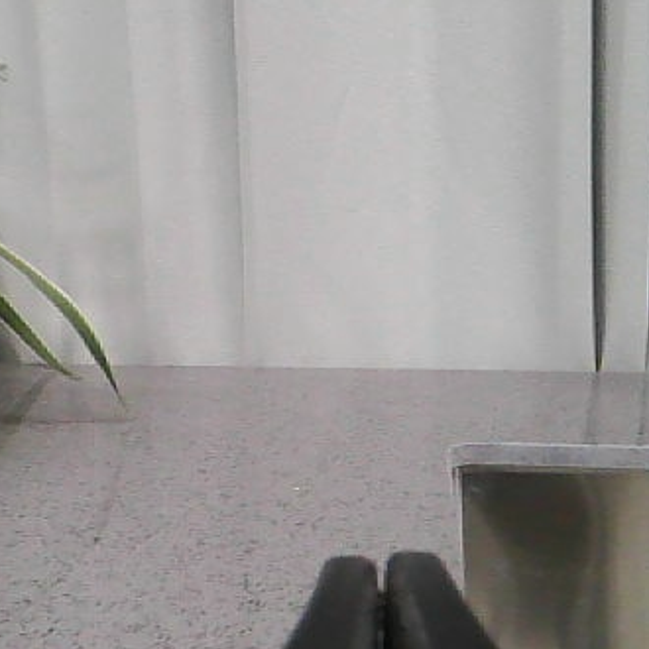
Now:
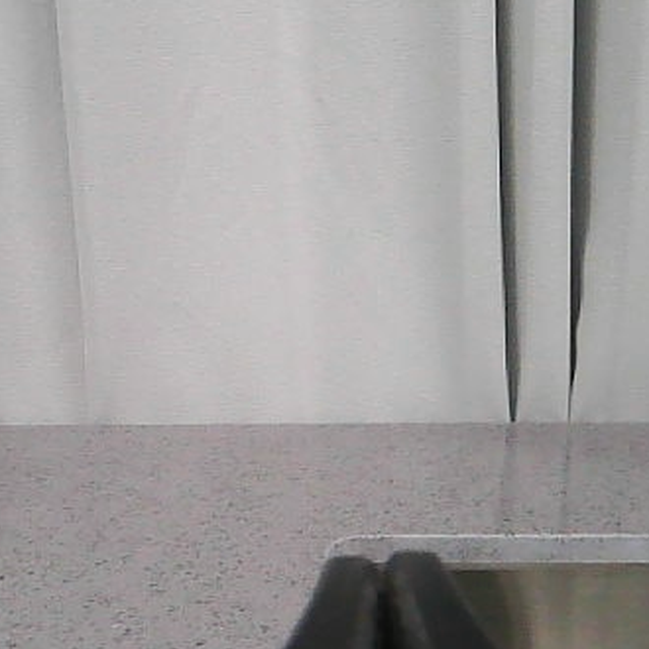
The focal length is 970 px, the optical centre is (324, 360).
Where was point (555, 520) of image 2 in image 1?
[631, 437]
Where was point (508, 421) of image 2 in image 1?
[594, 370]
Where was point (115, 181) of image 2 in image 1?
[275, 168]
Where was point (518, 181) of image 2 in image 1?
[607, 168]
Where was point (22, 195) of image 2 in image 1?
[201, 179]
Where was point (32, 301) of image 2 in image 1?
[205, 264]
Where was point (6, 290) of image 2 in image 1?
[185, 255]
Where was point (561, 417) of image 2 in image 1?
[639, 368]
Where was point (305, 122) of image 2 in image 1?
[430, 120]
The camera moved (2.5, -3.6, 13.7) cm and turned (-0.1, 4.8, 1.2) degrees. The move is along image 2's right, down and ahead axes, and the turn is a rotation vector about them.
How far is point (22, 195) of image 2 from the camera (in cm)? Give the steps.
In image 1: (201, 179)
Lens distortion: small
With the camera's turn undone = (201, 179) rotated by (0.1, -4.8, -1.2) degrees = (113, 178)
Shift in x = 113 - 22 = 91 px
Pixels from centre = 113 - 324 = -211 px
Depth = (focal length × move right - pixels from centre × move ahead) / shift = (970 × 2.5 - (-211) × 13.7) / 91 = (2425 - (-2890.7)) / 91 = 5315.7 / 91 = 58.4 cm
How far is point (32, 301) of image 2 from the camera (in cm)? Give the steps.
In image 1: (205, 264)
Lens distortion: small
With the camera's turn undone = (205, 264) rotated by (0.1, -4.8, -1.2) degrees = (119, 264)
Shift in x = 119 - 32 = 87 px
Pixels from centre = 119 - 324 = -205 px
Depth = (focal length × move right - pixels from centre × move ahead) / shift = (970 × 2.5 - (-205) × 13.7) / 87 = (2425 - (-2808.5)) / 87 = 5233.5 / 87 = 60.2 cm
